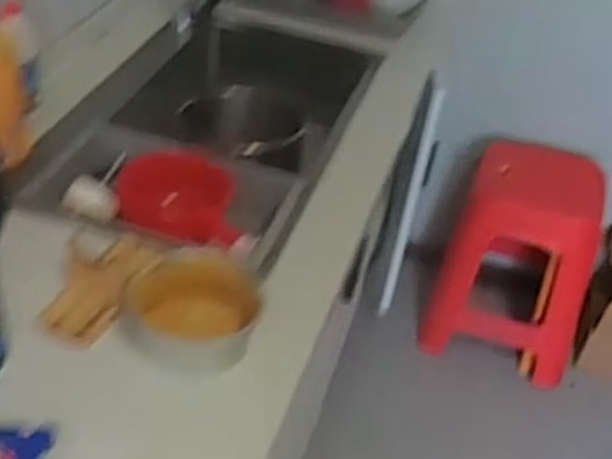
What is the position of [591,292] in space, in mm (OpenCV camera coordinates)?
(738, 164, 2225)

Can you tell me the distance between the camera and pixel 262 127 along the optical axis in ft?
4.798

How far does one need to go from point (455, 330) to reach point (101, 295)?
1.315 m

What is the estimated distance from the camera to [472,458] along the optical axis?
2133 millimetres

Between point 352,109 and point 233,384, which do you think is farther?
point 352,109

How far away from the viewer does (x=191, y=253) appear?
1093 millimetres

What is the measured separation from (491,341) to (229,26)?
3.439 feet

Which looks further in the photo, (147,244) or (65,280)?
(147,244)

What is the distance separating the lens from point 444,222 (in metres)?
2.266

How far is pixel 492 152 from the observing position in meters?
2.071

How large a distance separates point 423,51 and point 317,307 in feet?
2.717

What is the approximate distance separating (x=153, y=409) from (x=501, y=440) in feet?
4.585

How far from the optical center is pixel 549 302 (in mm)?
2084

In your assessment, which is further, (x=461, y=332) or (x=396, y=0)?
(x=461, y=332)

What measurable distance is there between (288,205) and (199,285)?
27.8cm

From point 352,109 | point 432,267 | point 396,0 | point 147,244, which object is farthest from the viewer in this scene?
point 432,267

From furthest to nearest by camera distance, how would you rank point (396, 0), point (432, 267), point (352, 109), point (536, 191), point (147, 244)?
point (432, 267)
point (536, 191)
point (396, 0)
point (352, 109)
point (147, 244)

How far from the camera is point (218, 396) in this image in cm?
100.3

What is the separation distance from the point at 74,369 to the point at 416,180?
3.596ft

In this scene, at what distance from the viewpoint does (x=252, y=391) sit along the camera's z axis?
101.0 centimetres

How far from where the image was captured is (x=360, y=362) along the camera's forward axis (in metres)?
2.152

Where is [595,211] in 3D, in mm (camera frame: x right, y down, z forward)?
(670, -42, 2002)

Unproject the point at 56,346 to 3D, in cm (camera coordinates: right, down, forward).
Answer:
(-30.0, 14.1, 99.6)
